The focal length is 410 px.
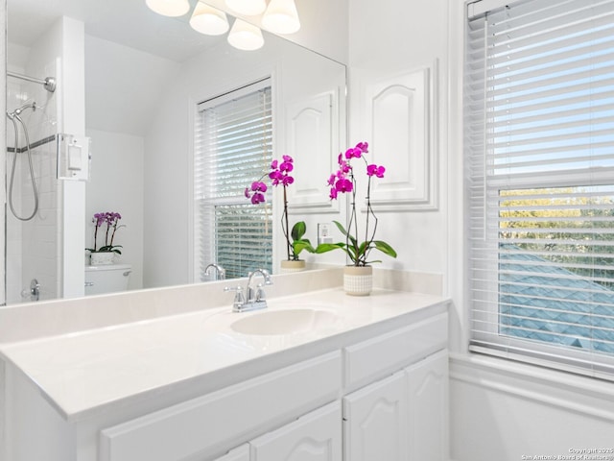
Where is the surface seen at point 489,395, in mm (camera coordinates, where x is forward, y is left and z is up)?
(1632, -736, -663)

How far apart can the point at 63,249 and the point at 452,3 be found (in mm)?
1737

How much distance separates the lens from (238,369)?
0.91 metres

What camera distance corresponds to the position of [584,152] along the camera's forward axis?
1.44 m

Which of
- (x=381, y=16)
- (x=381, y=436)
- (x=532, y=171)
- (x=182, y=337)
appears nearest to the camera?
(x=182, y=337)

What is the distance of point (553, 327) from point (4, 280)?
1.82m

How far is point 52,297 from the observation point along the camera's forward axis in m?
1.14

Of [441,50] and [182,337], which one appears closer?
[182,337]

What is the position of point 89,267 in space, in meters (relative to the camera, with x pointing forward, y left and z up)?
(1.22, 0.66, -0.11)

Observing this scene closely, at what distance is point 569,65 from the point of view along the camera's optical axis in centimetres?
146

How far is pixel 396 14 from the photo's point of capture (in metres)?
1.88

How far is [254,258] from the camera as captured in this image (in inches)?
65.8

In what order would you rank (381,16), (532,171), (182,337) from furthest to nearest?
(381,16), (532,171), (182,337)

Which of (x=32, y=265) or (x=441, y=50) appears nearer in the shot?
(x=32, y=265)

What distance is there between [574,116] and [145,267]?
62.9 inches

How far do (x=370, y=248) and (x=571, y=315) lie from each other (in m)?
0.82

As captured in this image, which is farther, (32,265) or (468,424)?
(468,424)

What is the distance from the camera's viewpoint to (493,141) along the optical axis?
1667 millimetres

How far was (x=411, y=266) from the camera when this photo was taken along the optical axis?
185cm

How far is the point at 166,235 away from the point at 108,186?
9.7 inches

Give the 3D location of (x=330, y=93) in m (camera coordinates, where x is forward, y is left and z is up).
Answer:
(1.99, -0.12, 0.67)

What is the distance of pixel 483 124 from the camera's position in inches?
66.0

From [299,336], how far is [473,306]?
959 millimetres
